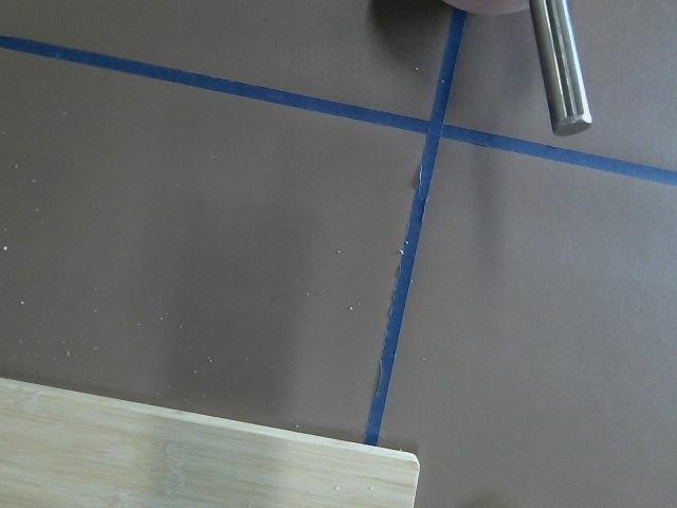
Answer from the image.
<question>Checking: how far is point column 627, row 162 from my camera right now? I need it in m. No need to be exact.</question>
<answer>It's 0.37 m away.</answer>
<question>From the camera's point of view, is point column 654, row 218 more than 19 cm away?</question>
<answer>yes</answer>
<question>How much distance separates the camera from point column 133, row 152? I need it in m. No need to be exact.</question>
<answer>About 0.37 m from the camera.</answer>
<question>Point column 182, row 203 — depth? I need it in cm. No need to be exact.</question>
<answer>Around 37 cm.</answer>
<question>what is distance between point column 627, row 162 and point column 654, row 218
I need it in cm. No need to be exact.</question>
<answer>Best guess: 5 cm.</answer>
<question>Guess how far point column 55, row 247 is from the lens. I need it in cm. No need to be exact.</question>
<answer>It's about 37 cm away.</answer>
